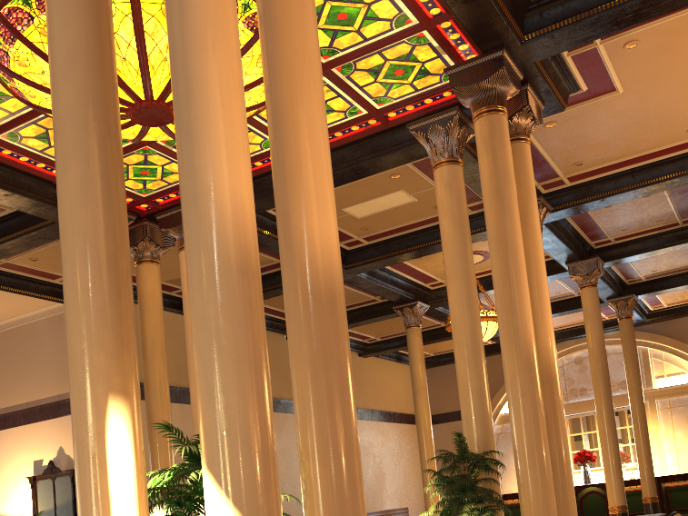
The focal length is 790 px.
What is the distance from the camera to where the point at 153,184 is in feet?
37.4

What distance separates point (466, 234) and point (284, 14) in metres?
4.93

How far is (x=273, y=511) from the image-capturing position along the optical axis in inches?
136

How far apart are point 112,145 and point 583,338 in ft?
71.3

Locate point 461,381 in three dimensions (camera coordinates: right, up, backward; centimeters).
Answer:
(136, -139, -893)

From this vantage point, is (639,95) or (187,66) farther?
(639,95)

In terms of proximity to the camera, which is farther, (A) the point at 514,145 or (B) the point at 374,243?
(B) the point at 374,243

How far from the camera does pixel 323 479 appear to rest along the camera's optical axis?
4127 millimetres

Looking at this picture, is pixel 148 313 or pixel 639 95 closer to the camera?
pixel 639 95

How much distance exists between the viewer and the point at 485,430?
8.68m

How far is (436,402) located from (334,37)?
19418 mm

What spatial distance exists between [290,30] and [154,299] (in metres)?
7.40

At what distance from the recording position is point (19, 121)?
31.0 feet

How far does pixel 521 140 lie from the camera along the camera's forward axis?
928 cm

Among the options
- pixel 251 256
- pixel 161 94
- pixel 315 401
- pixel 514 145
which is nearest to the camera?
pixel 251 256

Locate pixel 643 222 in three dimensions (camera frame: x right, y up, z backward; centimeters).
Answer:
(567, 67, -1521)

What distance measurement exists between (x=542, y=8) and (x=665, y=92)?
2945 millimetres

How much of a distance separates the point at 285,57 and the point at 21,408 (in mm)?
14028

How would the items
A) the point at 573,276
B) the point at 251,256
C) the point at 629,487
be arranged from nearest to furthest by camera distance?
the point at 251,256 → the point at 573,276 → the point at 629,487

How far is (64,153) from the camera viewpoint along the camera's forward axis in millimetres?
4386

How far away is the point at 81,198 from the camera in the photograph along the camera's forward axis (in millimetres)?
4289

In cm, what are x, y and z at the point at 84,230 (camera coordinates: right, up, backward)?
(-133, 13, -424)

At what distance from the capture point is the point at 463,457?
8.02 meters
